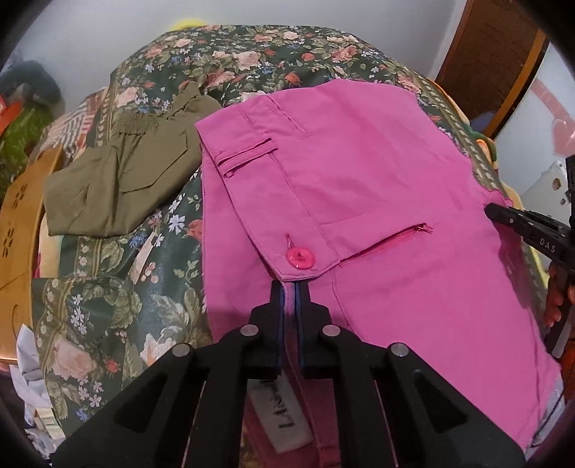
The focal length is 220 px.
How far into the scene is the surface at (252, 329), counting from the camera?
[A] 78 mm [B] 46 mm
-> A
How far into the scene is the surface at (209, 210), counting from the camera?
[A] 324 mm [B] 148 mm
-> B
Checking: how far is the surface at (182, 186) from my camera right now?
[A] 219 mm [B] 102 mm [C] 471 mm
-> A
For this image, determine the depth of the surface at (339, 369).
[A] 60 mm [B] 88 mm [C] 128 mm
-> A
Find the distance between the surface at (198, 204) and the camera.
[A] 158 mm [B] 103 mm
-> A
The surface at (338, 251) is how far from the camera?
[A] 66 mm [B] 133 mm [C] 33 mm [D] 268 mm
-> B
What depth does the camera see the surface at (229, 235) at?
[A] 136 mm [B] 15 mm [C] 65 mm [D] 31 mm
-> A
